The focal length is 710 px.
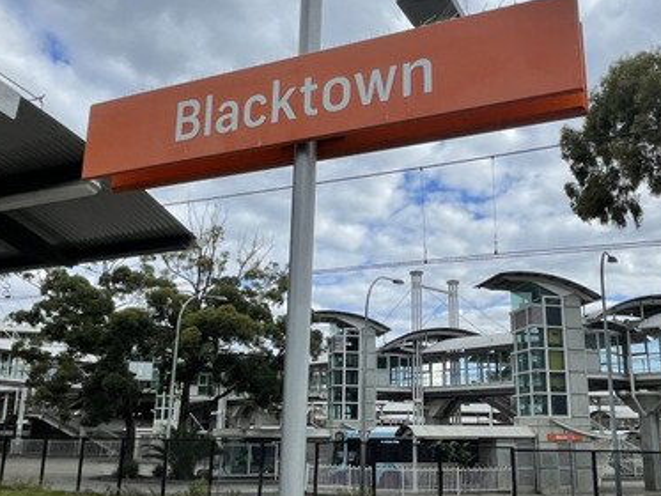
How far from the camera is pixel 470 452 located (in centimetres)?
2708

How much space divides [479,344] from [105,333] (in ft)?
75.3

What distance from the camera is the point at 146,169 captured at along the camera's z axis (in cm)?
338

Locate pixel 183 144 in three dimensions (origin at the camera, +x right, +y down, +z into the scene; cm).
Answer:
(-66, -47, 330)

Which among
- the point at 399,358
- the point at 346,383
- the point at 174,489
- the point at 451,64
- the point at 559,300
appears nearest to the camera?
the point at 451,64

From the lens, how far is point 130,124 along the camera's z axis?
3.48 meters

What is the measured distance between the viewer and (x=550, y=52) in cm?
263

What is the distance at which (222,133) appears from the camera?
324cm

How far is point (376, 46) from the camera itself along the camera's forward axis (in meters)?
3.01

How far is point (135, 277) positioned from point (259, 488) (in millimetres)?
18086

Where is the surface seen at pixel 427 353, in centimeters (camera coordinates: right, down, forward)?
(670, 721, 4778)

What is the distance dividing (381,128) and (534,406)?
27.5 meters

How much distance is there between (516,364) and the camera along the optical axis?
96.7 ft

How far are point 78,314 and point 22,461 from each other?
639cm

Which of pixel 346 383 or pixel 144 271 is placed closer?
pixel 144 271

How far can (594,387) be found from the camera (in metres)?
40.1

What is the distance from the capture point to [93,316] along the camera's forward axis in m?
31.3

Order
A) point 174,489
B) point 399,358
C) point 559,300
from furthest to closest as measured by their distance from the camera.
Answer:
point 399,358, point 559,300, point 174,489

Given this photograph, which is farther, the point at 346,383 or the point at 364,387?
the point at 346,383

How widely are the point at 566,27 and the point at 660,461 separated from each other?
26.5m

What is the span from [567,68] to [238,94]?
1.48 meters

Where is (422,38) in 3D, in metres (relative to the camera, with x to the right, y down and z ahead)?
(0.38, -0.86, 2.91)

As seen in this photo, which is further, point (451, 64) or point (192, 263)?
point (192, 263)
